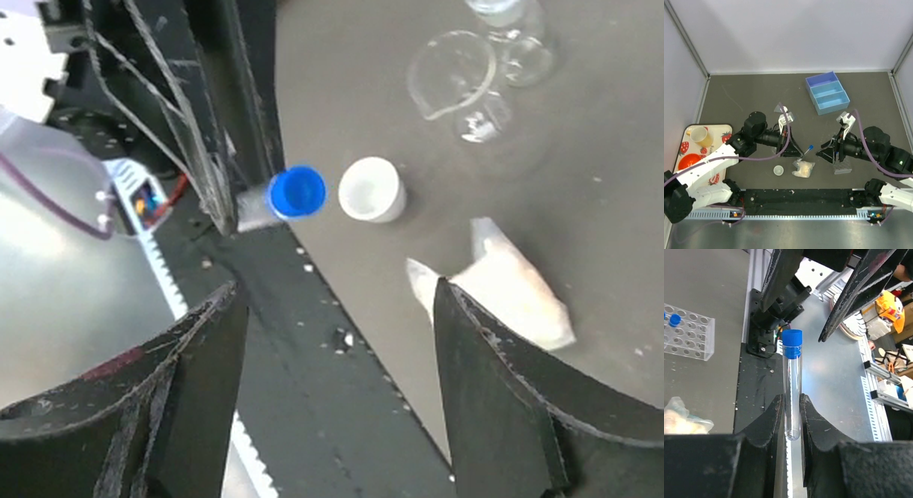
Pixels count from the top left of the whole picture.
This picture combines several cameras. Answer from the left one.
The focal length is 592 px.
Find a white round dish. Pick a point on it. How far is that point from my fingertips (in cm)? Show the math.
Where the fingertips would meet: pixel (340, 295), depth ≈ 14.9 cm
White round dish: pixel (371, 188), depth ≈ 42.8 cm
Forward = object depth − fingertip depth = 42.8 − 14.9 = 27.9 cm
Right of the fingertips ≈ 1.5 cm
Down from the fingertips ≈ -4.0 cm
Total distance = √(forward² + right² + down²) = √(27.9² + 1.5² + (-4.0)²) = 28.2 cm
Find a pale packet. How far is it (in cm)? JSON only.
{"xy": [507, 297], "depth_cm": 35.7}
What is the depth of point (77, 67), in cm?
43.4
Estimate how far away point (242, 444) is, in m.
0.443
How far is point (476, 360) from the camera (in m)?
0.102
